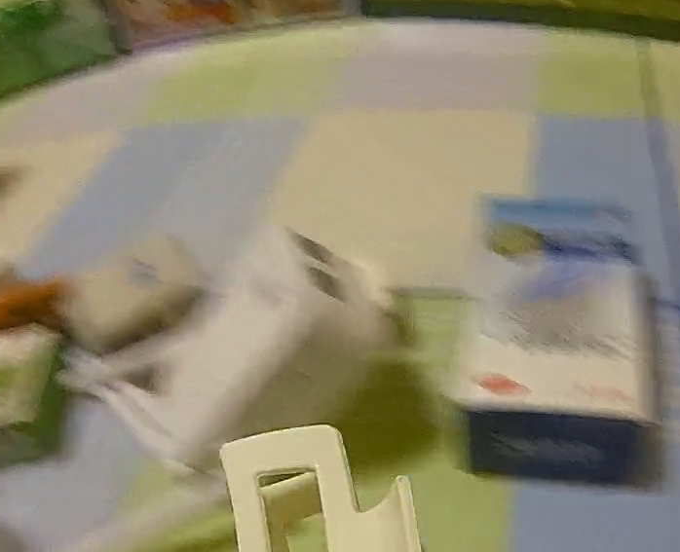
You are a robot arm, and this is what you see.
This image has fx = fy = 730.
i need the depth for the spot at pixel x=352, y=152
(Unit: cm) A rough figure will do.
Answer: ~45 centimetres
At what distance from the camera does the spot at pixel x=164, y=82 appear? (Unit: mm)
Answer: ~588 millimetres
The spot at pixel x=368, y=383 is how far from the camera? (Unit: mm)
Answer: ~303 millimetres
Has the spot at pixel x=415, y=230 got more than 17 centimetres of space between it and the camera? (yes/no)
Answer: yes
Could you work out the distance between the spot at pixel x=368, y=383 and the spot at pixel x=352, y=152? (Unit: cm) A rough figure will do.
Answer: ~19 centimetres
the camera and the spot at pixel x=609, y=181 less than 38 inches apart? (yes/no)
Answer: yes
